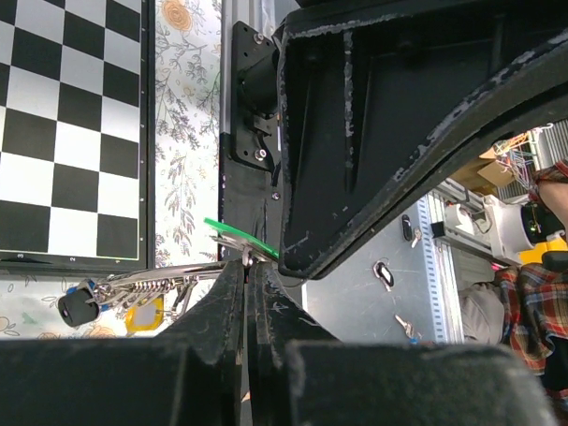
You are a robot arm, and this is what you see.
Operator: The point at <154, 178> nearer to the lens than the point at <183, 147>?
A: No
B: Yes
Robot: B
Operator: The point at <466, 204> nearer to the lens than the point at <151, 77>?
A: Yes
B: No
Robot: B
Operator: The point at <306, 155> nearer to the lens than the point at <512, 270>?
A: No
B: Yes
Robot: B
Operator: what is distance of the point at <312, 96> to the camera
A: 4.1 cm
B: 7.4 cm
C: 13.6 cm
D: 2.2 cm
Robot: C
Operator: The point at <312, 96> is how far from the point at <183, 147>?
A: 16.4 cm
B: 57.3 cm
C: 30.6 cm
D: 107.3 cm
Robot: C
